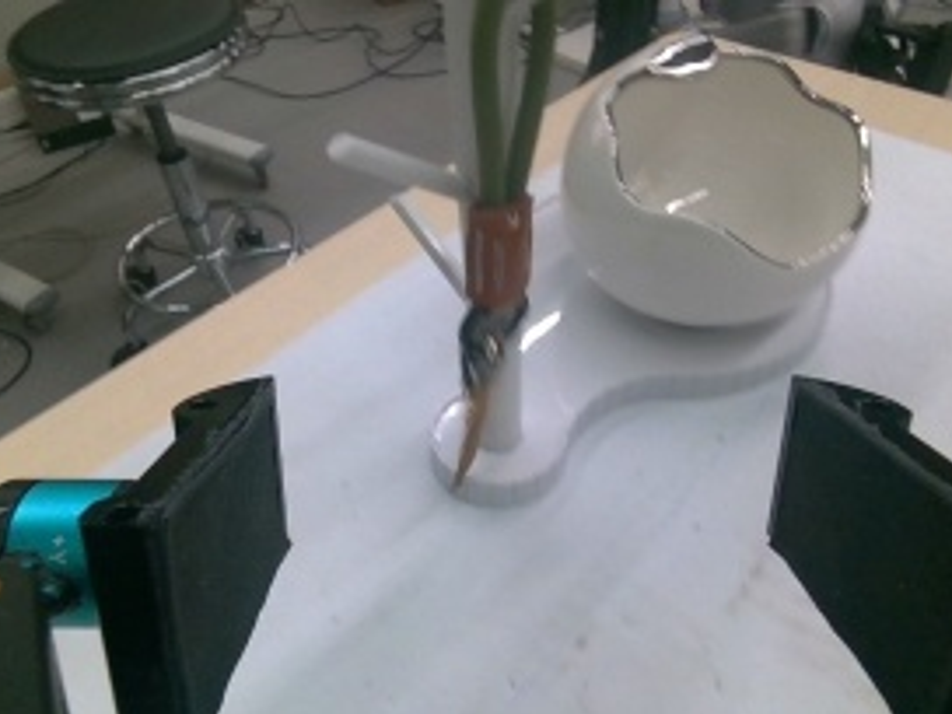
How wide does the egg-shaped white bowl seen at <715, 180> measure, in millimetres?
121 millimetres

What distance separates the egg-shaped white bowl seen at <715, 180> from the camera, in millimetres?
371 millimetres

